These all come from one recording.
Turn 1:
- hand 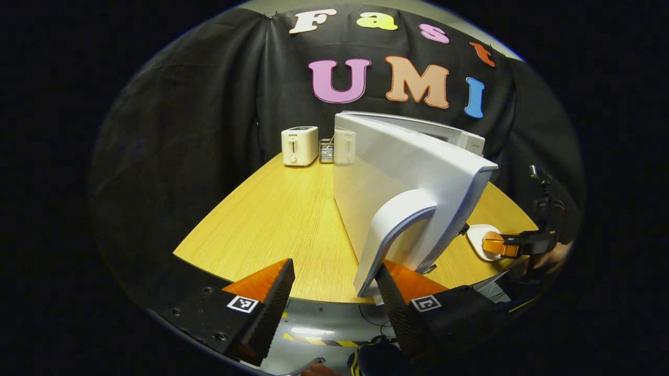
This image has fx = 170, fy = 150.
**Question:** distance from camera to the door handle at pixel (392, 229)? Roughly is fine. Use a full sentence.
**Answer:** Measured from the camera, the door handle at pixel (392, 229) is 0.09 m away.

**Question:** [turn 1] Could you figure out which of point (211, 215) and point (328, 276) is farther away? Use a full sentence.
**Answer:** Looking at point (211, 215) and point (328, 276), the one further back is point (211, 215).

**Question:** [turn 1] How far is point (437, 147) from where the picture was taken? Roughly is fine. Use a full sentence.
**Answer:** The distance from the camera to point (437, 147) comes out to 0.09 m.

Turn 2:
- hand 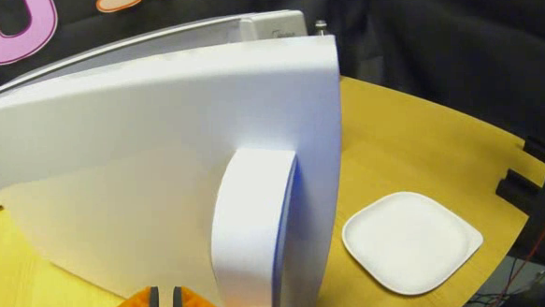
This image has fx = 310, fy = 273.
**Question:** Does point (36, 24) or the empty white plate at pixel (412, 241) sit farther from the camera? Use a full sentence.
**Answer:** Of point (36, 24) and the empty white plate at pixel (412, 241), the more distant from the viewpoint is point (36, 24).

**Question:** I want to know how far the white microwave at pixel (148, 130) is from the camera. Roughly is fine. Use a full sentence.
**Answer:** Looking through the camera, the white microwave at pixel (148, 130) is about 0.11 m away.

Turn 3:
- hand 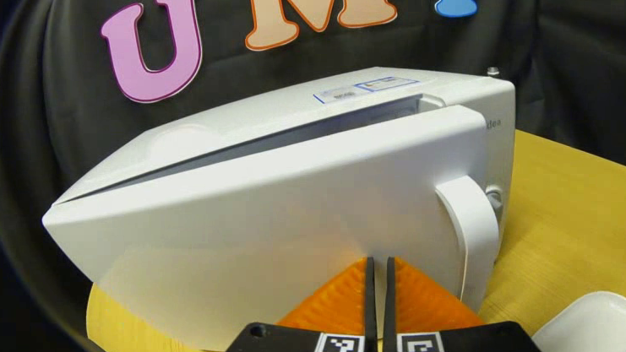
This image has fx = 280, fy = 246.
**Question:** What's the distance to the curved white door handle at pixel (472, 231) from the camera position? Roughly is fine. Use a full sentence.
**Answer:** Relative to the camera, the curved white door handle at pixel (472, 231) sits at a depth of 0.11 m.

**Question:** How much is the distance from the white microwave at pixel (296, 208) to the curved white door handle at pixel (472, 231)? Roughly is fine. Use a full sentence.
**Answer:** The straight-line distance between the white microwave at pixel (296, 208) and the curved white door handle at pixel (472, 231) is 0.08 m.

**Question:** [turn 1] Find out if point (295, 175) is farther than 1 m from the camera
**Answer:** no

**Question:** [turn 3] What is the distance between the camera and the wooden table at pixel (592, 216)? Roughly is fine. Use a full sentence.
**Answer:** Along the camera's viewing axis, the wooden table at pixel (592, 216) is 0.23 m out.

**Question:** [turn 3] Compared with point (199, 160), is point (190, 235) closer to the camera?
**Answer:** yes

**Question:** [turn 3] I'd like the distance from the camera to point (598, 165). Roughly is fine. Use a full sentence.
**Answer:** The distance from the camera to point (598, 165) comes out to 0.29 m.

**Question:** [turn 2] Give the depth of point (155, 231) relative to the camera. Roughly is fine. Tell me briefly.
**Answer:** The depth of point (155, 231) is 0.14 m.

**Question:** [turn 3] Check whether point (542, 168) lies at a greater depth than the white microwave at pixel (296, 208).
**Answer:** yes

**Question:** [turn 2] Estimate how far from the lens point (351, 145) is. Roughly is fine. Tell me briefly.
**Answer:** Point (351, 145) sits 0.50 m from the camera.

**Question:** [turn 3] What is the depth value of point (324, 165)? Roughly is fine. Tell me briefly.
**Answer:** Along the camera's viewing axis, point (324, 165) is 0.11 m out.

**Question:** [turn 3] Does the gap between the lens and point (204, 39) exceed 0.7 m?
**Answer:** no

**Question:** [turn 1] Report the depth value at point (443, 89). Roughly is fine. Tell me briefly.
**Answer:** Along the camera's viewing axis, point (443, 89) is 0.54 m out.

